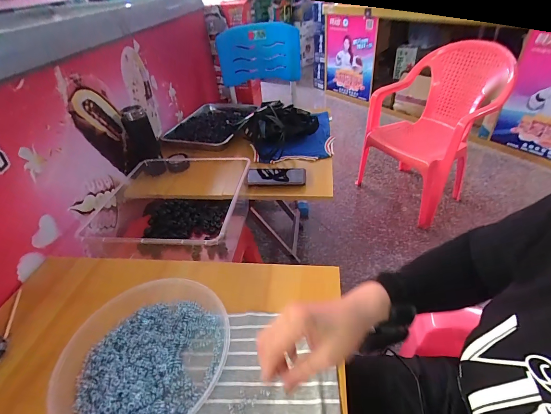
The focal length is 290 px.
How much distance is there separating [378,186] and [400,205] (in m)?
0.20

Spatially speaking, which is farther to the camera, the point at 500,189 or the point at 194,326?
the point at 500,189

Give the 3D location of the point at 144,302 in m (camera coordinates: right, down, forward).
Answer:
(-0.211, 0.153, 0.473)

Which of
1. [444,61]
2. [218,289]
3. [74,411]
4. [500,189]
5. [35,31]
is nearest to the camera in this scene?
[74,411]

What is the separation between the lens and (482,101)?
49.14 inches

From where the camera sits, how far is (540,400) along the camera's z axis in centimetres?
20.6

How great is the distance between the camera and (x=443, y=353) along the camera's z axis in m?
0.49

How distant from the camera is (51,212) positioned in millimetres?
634

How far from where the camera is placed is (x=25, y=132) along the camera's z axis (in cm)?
57.8

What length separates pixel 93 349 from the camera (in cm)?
43.1

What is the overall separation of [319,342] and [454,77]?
151.1 centimetres

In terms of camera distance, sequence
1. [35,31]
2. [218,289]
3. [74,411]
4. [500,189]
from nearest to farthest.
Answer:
[74,411] → [218,289] → [35,31] → [500,189]

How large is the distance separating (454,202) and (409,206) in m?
0.22

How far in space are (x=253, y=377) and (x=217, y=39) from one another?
152.7 cm

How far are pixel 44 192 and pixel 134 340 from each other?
397 millimetres

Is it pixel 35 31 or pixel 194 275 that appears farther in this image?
pixel 35 31

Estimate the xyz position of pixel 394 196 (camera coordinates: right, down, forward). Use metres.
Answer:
(0.632, -0.055, 1.567)

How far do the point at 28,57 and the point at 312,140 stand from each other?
103.9 cm

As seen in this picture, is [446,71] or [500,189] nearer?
[446,71]

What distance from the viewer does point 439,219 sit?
4.656 ft

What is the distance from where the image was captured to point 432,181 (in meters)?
1.25

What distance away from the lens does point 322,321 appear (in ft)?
0.98

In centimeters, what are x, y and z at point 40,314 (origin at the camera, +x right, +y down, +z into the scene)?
(-40.3, 18.4, 50.3)
